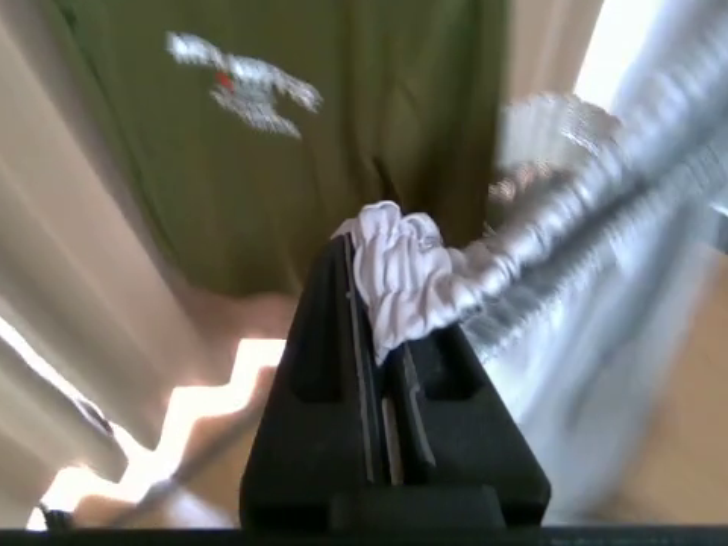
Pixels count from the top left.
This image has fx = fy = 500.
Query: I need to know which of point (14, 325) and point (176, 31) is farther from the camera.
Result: point (14, 325)
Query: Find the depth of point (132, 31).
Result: about 49 cm
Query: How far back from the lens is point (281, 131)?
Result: about 51 cm
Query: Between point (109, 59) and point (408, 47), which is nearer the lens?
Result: point (408, 47)
